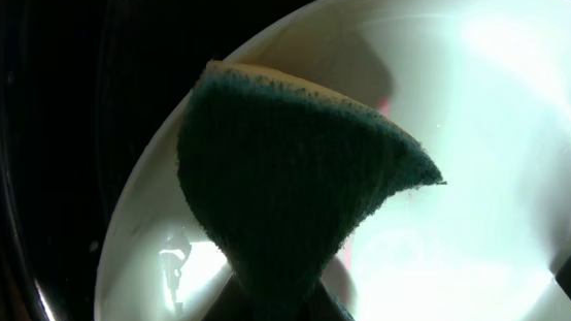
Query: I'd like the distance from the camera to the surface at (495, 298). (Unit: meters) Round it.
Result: 0.14
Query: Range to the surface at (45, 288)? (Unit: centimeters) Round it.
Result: 9
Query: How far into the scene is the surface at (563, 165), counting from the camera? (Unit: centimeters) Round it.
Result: 13
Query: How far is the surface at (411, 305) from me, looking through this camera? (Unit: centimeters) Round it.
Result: 13
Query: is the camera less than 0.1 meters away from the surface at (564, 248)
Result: No.
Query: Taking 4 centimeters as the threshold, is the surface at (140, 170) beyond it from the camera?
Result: Yes.
